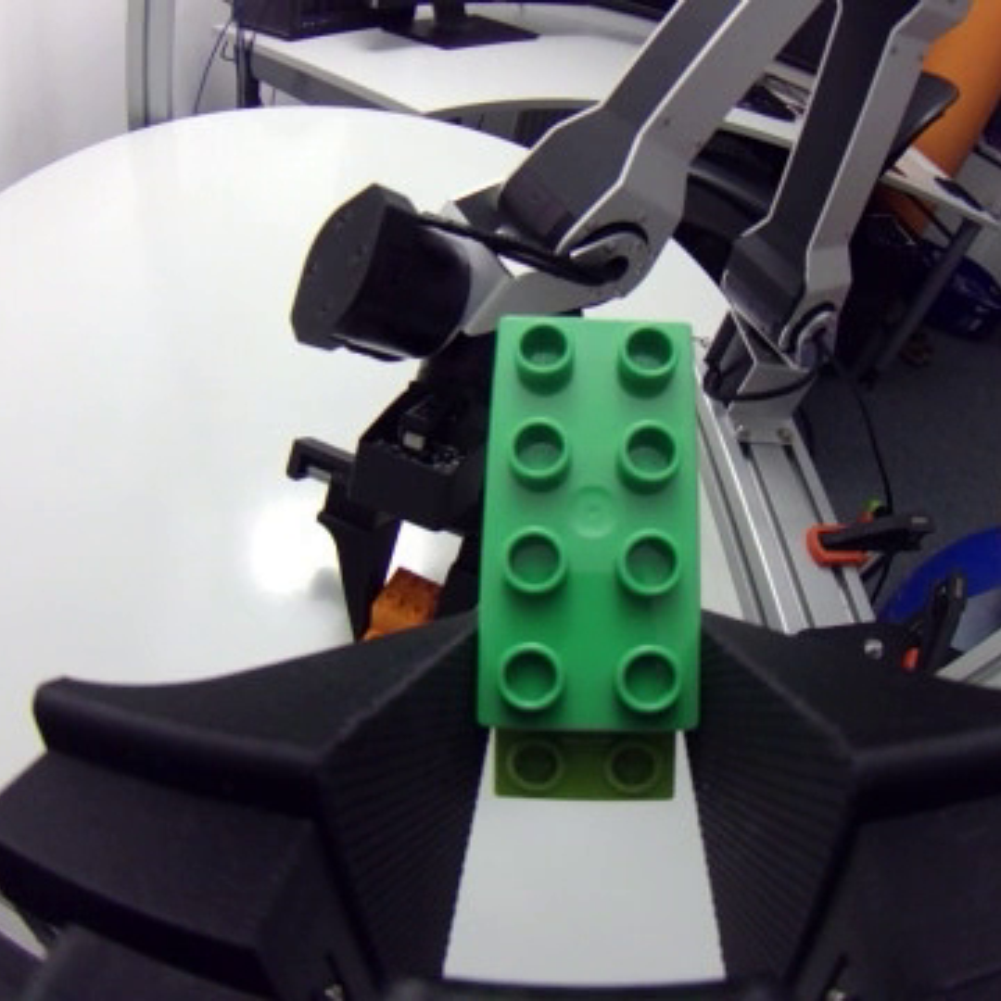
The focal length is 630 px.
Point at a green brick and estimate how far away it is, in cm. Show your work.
Position in the image: (590, 490)
Opposite edges: (589, 321), (589, 729)
Size in pixels = 729 - 321 = 408 px
Actual size ≈ 6.4 cm
Depth = focal length * actual size / size in pixels = 630 * 6.4 / 408 = 9.9 cm
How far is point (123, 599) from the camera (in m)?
0.29
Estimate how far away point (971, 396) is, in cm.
211.9
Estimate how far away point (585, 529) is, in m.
0.09
